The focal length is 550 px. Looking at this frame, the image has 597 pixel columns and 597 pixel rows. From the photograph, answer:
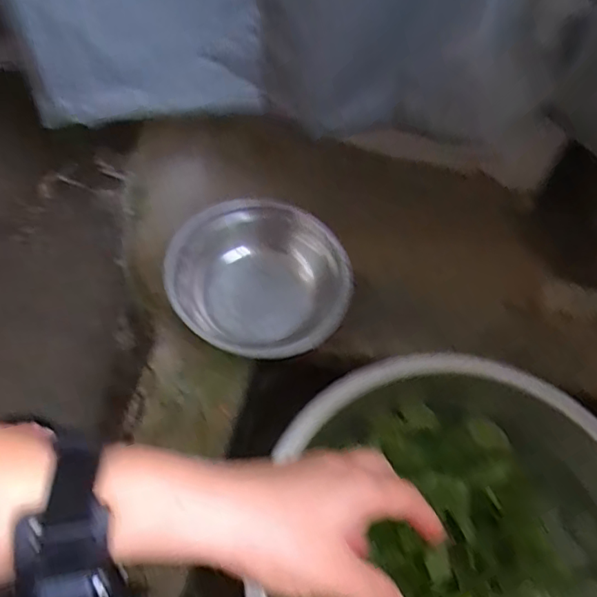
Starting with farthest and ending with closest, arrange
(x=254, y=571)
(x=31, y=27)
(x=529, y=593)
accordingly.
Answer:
(x=31, y=27), (x=529, y=593), (x=254, y=571)

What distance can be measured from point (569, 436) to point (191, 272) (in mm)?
466

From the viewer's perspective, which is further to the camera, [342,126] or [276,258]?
[342,126]

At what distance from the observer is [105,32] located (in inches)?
26.01

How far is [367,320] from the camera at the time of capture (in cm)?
118.1

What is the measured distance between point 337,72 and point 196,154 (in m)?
0.305

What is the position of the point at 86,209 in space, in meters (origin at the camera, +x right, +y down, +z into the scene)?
(-0.347, -0.146, 0.895)

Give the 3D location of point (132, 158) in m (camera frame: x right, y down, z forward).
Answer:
(-0.273, -0.229, 0.895)

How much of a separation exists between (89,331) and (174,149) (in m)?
0.324

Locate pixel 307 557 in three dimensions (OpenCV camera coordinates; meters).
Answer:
(0.004, 0.115, 0.243)

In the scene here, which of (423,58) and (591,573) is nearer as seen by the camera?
(591,573)

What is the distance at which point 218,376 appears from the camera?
61.4 centimetres

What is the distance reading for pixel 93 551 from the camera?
0.224m

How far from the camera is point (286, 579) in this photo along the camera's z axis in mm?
242

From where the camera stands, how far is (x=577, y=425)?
23.26 inches

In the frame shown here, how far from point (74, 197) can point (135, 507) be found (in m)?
0.778

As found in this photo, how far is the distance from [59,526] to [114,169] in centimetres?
77.1

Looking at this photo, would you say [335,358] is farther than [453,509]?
Yes

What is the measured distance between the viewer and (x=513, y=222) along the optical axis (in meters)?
0.952

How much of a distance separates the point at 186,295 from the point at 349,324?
0.614 meters

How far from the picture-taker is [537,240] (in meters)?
0.964

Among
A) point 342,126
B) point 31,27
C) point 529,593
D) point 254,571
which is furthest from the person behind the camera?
point 342,126

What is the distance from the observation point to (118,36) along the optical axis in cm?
66.9
